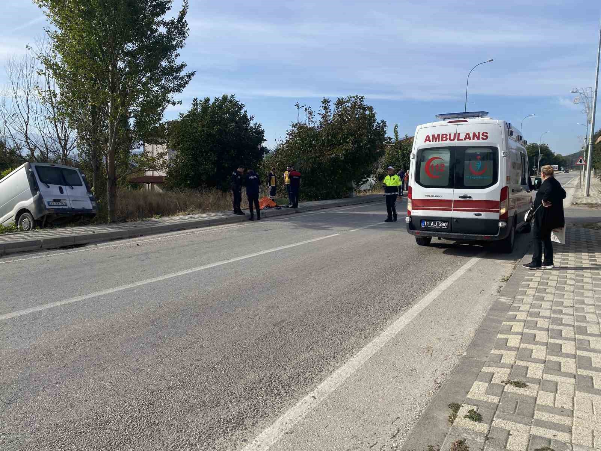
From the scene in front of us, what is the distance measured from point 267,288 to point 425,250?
439 cm

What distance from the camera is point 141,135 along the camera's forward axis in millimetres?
17344

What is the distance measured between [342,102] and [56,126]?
1614 cm

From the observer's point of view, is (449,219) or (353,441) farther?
(449,219)

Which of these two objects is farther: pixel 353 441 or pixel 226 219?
pixel 226 219

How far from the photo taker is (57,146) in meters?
18.2

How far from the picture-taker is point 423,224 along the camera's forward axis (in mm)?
9195

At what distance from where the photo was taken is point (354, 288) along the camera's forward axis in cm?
631

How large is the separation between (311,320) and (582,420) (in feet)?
8.84

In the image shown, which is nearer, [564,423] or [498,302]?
[564,423]

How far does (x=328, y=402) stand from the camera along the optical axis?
3285 millimetres

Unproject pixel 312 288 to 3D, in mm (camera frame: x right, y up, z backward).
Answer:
(160, -857, -6246)

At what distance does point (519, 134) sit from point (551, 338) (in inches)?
292

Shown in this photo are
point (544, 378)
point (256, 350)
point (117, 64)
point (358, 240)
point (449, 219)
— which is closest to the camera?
point (544, 378)

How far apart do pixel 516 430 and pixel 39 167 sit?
541 inches

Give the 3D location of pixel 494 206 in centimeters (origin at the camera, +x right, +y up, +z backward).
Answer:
(358, 36, -851)

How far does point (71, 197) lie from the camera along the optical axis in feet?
43.6

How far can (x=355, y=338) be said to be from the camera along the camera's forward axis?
451cm

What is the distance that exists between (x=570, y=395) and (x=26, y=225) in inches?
536

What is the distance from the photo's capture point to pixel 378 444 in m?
2.80

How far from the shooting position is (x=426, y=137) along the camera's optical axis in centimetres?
924

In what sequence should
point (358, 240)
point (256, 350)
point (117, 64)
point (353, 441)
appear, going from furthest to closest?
point (117, 64) → point (358, 240) → point (256, 350) → point (353, 441)

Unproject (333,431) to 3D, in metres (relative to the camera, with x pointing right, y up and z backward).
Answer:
(0.21, -1.31, -2.93)
